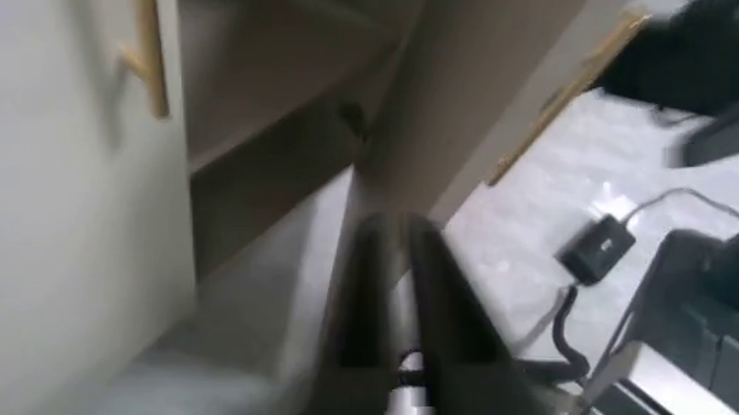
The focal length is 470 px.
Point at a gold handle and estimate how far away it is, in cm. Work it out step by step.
Location: (143, 60)
Endpoints: (120, 54), (159, 50)
Span in the image = sqrt((159 - 120)^2 + (54 - 50)^2) = 39 px
Actual span: about 2.2 cm
Depth = focal length * actual span / span in the image = 470 * 2.2 / 39 = 26.5 cm
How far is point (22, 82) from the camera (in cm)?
21.8
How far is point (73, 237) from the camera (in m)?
0.343
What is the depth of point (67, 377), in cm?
51.5
